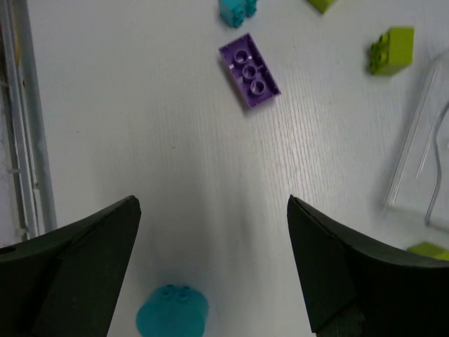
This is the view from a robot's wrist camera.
Making a two-panel strip of the lime green brick at (391,53) and the purple brick at (255,81) arranged as they are in the photo, which panel goes on the left, the lime green brick at (391,53) or the purple brick at (255,81)?
=> The purple brick
Which of the two gets the smaller horizontal pixel coordinate, the purple brick at (255,81) or the lime green brick at (391,53)?
=> The purple brick
Zoomed in at the bottom of this image and scrolling up, which of the purple brick at (255,81) or the cyan-blue two-by-four studded brick at (234,10) comes into view first?
=> The purple brick
